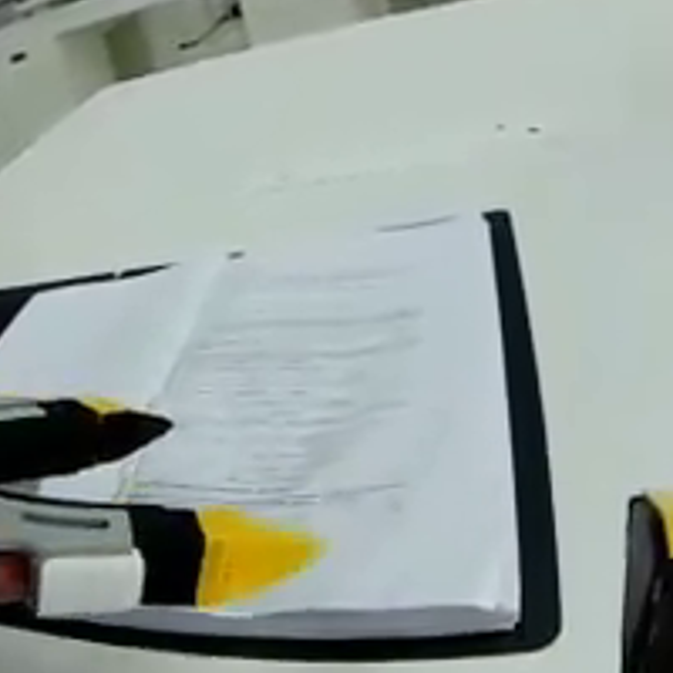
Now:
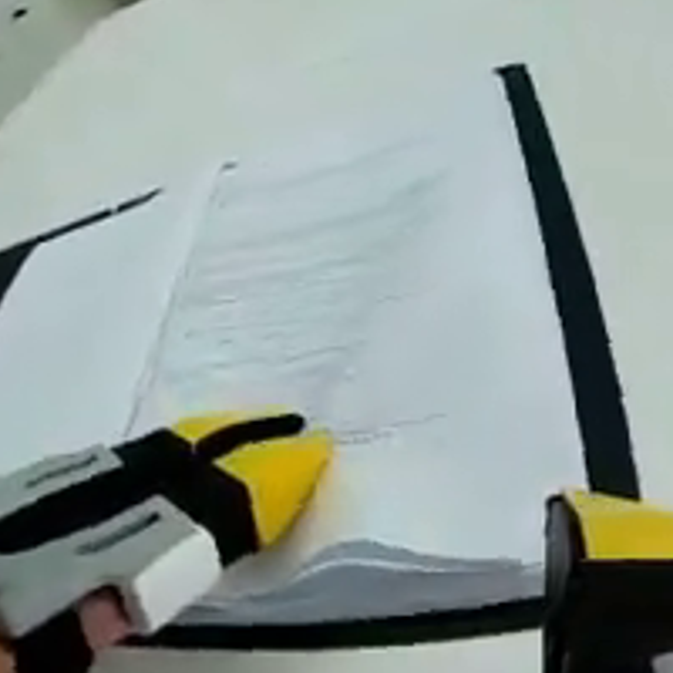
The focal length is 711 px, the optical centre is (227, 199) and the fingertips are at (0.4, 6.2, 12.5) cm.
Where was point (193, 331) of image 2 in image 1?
[183, 402]
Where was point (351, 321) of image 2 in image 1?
[329, 417]
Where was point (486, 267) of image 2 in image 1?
[451, 394]
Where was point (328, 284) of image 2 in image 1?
[307, 384]
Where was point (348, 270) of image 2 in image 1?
[326, 375]
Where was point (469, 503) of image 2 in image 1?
[421, 594]
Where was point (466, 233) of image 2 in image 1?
[436, 361]
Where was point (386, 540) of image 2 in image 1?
[348, 611]
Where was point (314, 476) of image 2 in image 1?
[283, 548]
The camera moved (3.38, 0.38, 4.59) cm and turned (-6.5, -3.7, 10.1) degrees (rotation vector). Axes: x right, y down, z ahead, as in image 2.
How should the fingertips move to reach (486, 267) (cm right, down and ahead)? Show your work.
Match in image 1: (451, 394)
Lens distortion: too large to triangulate
Depth ≈ 26.8 cm
Right of the camera ≈ 10.2 cm
Down from the camera ≈ 2.7 cm
Offset = (right, down, depth) − fingertips = (10.2, 2.7, 26.8) − (0.4, 6.2, 12.5) = (9.8, -3.5, 14.3) cm
Between the fingers? no
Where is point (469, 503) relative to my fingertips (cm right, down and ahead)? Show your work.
Match in image 1: (421, 594)
Lens distortion: too large to triangulate
Depth ≈ 18.7 cm
Right of the camera ≈ 7.1 cm
Down from the camera ≈ 8.9 cm
Offset = (right, down, depth) − fingertips = (7.1, 8.9, 18.7) − (0.4, 6.2, 12.5) = (6.7, 2.7, 6.2) cm
Between the fingers? no
